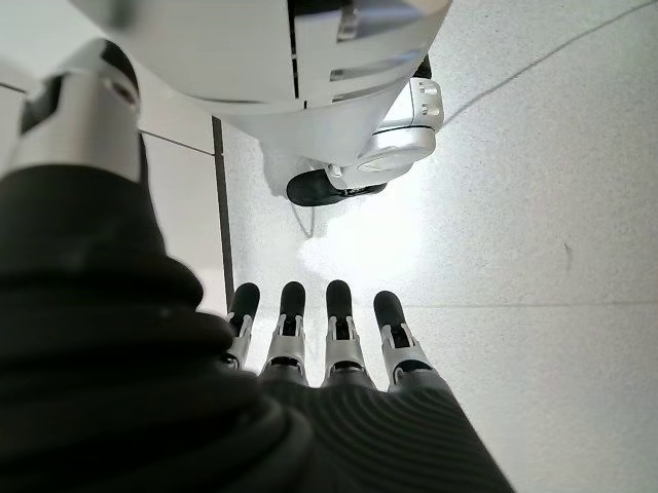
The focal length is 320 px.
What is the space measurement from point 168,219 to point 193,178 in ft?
0.296

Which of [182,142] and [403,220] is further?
[403,220]

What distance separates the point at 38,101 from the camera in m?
0.064

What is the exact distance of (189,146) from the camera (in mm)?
452

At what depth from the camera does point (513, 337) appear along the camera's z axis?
0.602 meters

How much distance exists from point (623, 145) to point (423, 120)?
1.723 ft

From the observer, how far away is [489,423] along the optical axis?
62.0 cm

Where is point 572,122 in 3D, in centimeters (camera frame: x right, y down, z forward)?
(44.5, -17.7, 55.9)

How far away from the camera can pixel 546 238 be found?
1.901 ft

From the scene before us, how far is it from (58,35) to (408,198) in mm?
519

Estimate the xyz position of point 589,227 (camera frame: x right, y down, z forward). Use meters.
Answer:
(0.485, 0.000, 0.572)

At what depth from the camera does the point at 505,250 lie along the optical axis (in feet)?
1.928

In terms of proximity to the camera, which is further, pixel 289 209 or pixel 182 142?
pixel 289 209

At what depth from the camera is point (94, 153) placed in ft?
0.211

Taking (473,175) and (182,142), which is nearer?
(182,142)

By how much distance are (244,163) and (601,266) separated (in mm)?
664

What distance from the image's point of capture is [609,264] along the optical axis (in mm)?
576

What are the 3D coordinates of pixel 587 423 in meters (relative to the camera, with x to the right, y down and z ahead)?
(0.511, 0.361, 0.606)

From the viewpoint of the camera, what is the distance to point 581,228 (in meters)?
0.573

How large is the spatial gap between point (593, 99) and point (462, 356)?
50.0cm

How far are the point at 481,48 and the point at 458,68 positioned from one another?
0.150ft
